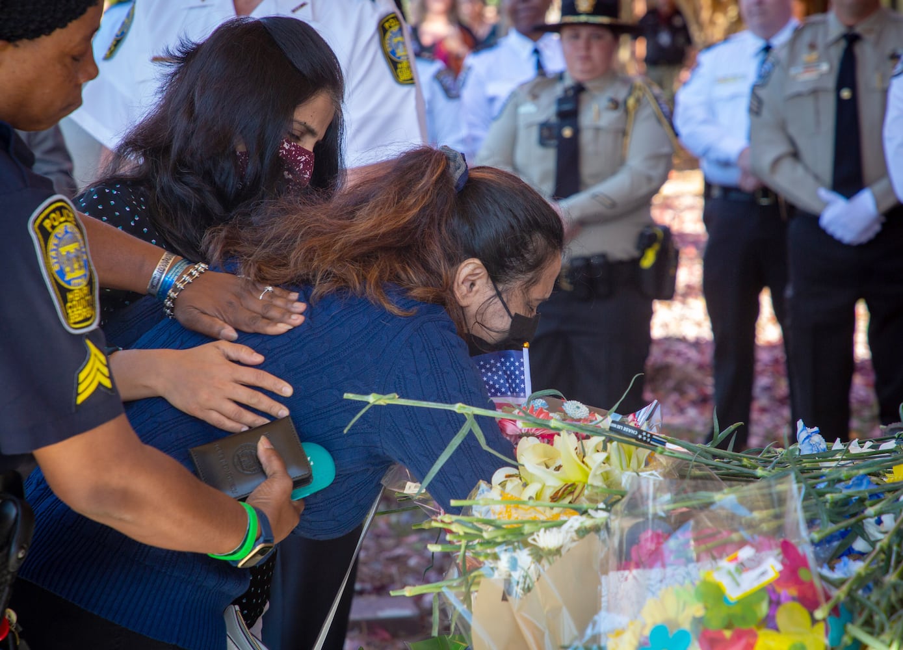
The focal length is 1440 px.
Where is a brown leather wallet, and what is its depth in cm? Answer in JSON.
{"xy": [244, 461], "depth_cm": 150.4}
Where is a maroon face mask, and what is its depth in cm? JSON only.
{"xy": [290, 164], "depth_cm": 183.1}
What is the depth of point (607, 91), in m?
3.077
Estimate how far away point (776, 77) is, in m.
3.180
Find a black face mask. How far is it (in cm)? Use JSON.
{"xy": [512, 337], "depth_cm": 168.2}
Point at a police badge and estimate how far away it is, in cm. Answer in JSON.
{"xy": [66, 262], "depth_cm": 127.8}
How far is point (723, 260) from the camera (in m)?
3.456
